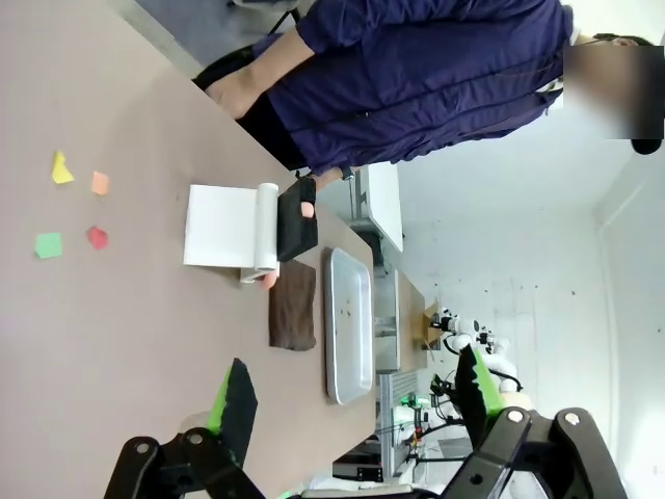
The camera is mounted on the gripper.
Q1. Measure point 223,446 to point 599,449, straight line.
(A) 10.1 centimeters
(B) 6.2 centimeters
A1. (A) 10.1 centimeters

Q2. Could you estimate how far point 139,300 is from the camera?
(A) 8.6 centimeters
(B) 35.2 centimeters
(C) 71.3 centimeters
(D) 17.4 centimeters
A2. (B) 35.2 centimeters

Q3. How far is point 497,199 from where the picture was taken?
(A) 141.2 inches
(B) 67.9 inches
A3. (A) 141.2 inches

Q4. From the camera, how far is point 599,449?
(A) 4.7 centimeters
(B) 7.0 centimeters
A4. (B) 7.0 centimeters

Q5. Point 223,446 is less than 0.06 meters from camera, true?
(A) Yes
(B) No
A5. (B) No

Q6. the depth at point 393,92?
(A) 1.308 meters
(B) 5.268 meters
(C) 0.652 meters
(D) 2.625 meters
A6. (C) 0.652 meters

